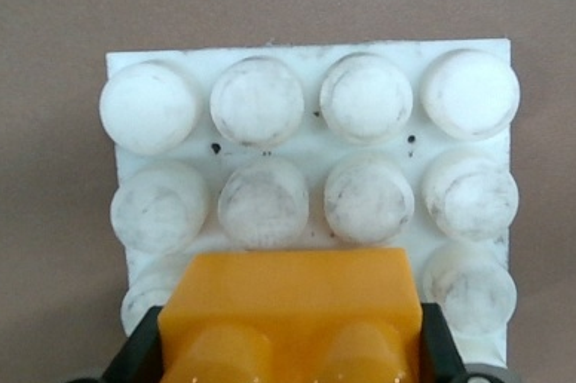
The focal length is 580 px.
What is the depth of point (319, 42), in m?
0.183
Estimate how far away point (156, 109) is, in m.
0.163
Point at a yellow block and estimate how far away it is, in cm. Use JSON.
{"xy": [279, 339], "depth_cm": 13.5}
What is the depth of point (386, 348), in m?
0.128
